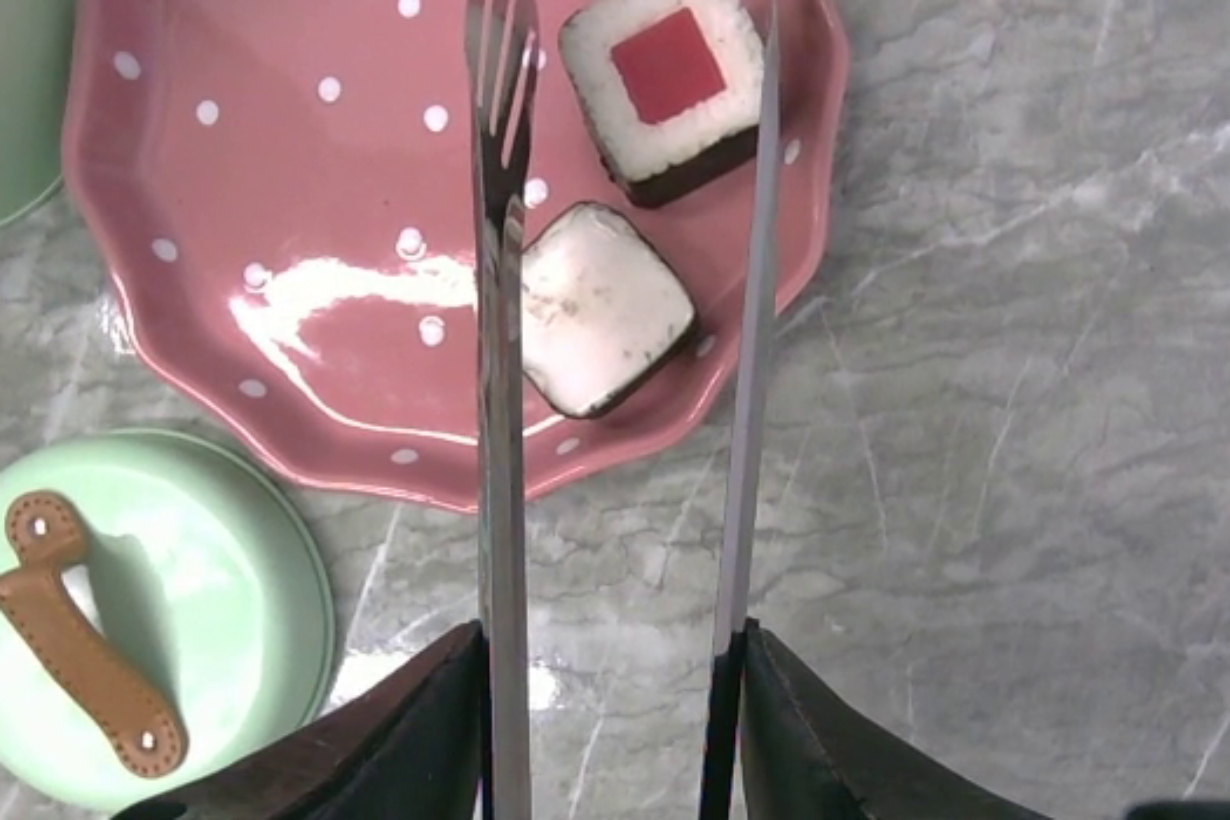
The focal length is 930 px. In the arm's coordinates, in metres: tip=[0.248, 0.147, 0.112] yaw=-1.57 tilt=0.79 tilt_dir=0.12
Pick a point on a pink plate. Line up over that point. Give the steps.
Pink plate: pixel (298, 282)
Spot straight below the gripper: (674, 565)
Gap right in the picture ~ -0.100 m
Gap up in the picture ~ 0.076 m
Picture right, in the arm's axes = (cos(yaw), sin(yaw)) = (cos(-1.57), sin(-1.57)) = (0.001, -1.000)
Picture up, in the arm's axes = (-sin(yaw), cos(yaw)) = (1.000, 0.001)
Move = gap right * picture right + gap up * picture up = -0.100 * (0.001, -1.000) + 0.076 * (1.000, 0.001) = (0.076, 0.100) m
Target = tip + move = (0.248, 0.147) + (0.076, 0.100) = (0.324, 0.247) m
Distance to move = sqrt(0.076**2 + 0.100**2) = 0.126 m
Lined up before moving (within 0.02 m)? 0.126 >= 0.02, so no
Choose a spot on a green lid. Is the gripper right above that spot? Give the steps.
Green lid: pixel (134, 622)
Spot straight below the gripper: (674, 565)
Gap right in the picture ~ -0.140 m
Gap up in the picture ~ -0.014 m
Picture right, in the arm's axes = (cos(yaw), sin(yaw)) = (cos(-1.57), sin(-1.57)) = (0.001, -1.000)
Picture up, in the arm's axes = (-sin(yaw), cos(yaw)) = (1.000, 0.001)
Move = gap right * picture right + gap up * picture up = -0.140 * (0.001, -1.000) + (-0.014) * (1.000, 0.001) = (-0.014, 0.140) m
Target = tip + move = (0.248, 0.147) + (-0.014, 0.140) = (0.234, 0.287) m
Distance to move = sqrt((-0.014)**2 + 0.140**2) = 0.141 m
Lined up (within 0.02 m)? 0.141 >= 0.02, so no
